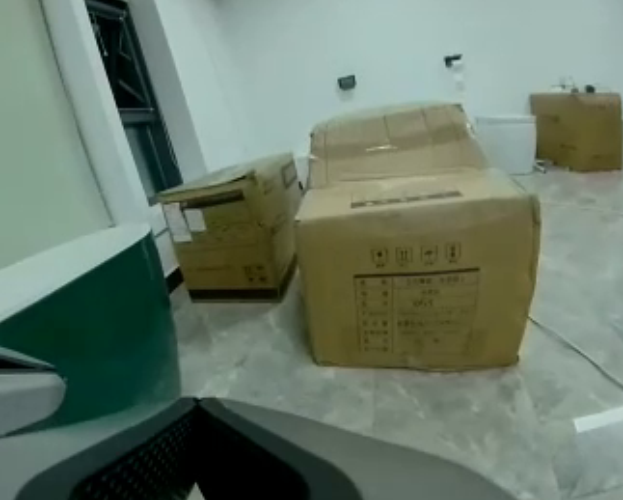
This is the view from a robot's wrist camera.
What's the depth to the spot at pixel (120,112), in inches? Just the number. 56.7
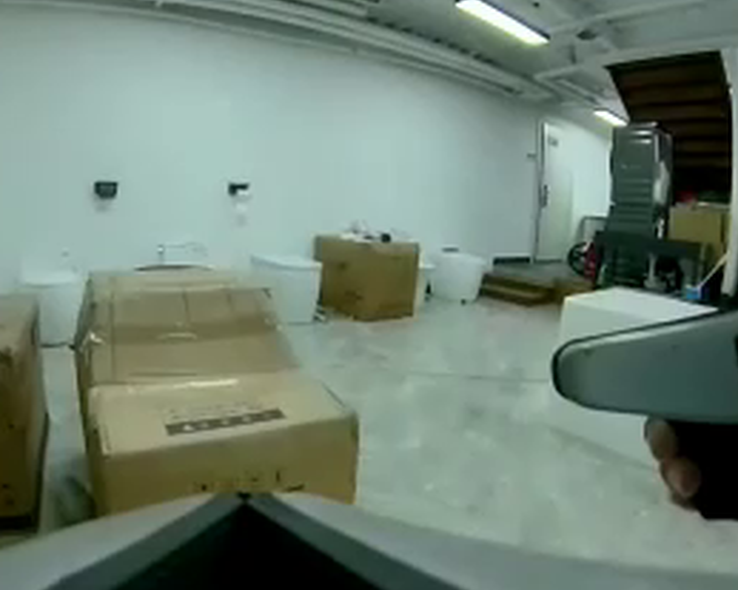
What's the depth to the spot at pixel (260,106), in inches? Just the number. 126.6
